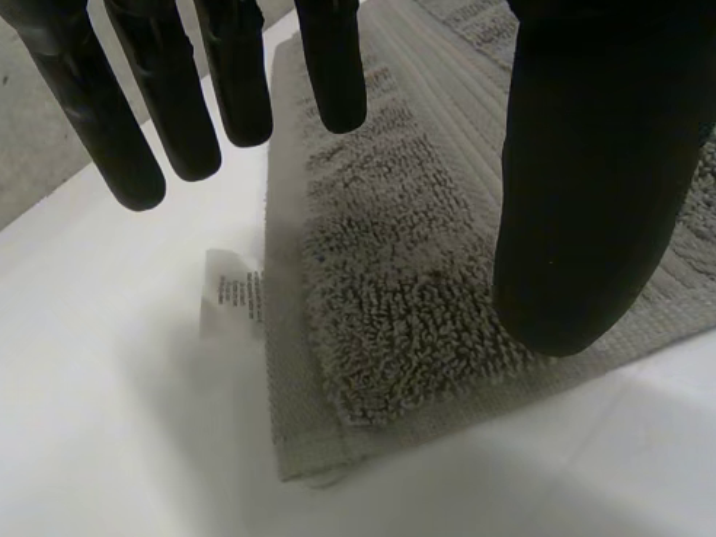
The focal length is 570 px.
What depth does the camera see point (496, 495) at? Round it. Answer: 4 inches.
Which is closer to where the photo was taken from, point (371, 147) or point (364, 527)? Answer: Point (364, 527).
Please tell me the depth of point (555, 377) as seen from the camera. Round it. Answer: 4 inches.
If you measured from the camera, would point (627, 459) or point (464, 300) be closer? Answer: Point (627, 459).
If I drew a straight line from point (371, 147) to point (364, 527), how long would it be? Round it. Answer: 6 inches.
